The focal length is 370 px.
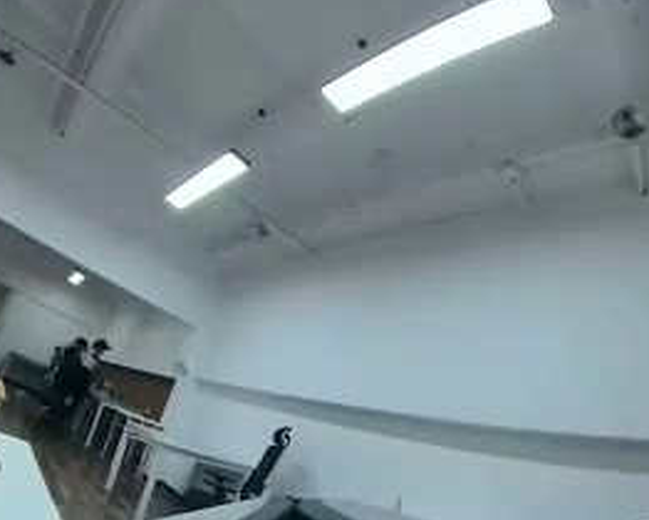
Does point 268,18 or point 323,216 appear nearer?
point 268,18

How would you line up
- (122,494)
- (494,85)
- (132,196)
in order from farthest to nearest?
(132,196) > (122,494) > (494,85)

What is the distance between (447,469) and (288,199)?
2.808 metres

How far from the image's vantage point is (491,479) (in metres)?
1.850

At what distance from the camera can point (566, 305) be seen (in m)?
2.055

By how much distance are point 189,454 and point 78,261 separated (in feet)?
8.382

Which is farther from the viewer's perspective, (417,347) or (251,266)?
(251,266)

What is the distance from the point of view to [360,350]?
9.573 feet

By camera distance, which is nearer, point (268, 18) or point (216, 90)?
point (268, 18)

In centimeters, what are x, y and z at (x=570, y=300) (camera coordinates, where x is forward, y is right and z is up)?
(205.0, 148.6, -20.9)

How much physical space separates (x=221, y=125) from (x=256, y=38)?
3.099ft

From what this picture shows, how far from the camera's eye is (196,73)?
282.2 cm

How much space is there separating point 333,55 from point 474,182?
1308mm

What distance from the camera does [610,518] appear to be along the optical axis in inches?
53.13

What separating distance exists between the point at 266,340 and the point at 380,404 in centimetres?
162.9

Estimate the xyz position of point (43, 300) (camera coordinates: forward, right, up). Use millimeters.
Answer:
(4454, -4002, -484)

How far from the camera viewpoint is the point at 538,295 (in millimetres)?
2207

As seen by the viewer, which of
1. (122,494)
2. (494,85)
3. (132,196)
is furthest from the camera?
(132,196)

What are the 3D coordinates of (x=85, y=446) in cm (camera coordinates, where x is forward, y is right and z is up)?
(413.9, -331.7, -254.5)

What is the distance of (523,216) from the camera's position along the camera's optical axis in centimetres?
258.9

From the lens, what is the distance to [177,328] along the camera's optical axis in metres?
5.244

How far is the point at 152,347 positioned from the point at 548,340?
5.354 m

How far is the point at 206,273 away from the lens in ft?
16.065
